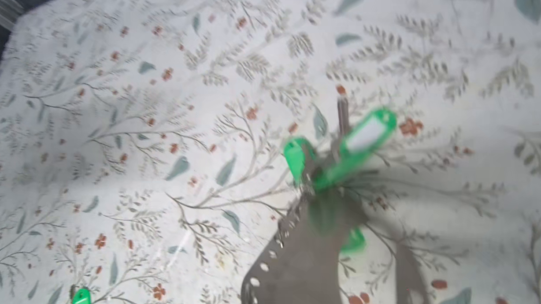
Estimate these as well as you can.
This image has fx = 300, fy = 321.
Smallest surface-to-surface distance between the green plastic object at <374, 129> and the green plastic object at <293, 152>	13 mm
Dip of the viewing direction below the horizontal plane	58 degrees
